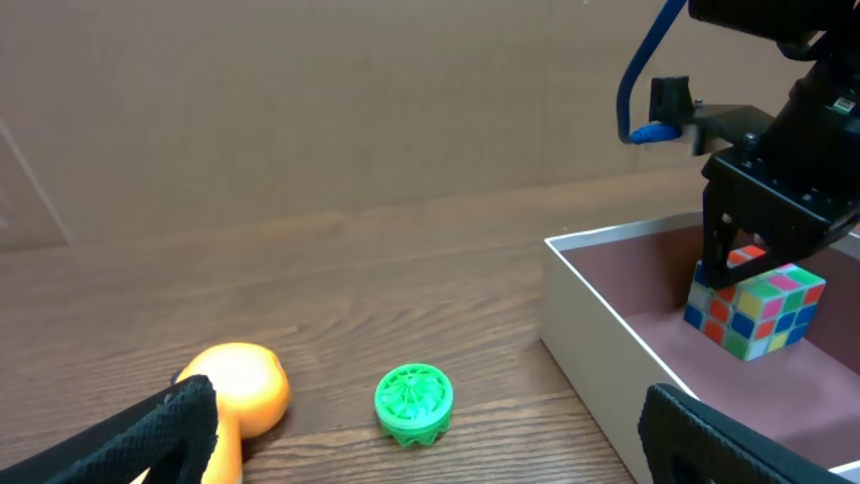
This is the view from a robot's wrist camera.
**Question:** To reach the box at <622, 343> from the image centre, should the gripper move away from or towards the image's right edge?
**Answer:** Towards.

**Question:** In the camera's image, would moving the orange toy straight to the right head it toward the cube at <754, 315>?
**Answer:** Yes.

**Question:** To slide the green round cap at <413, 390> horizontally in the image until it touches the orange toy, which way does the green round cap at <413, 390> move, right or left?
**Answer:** Left.

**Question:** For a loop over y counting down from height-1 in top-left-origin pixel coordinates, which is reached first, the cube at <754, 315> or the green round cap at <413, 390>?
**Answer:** The green round cap.

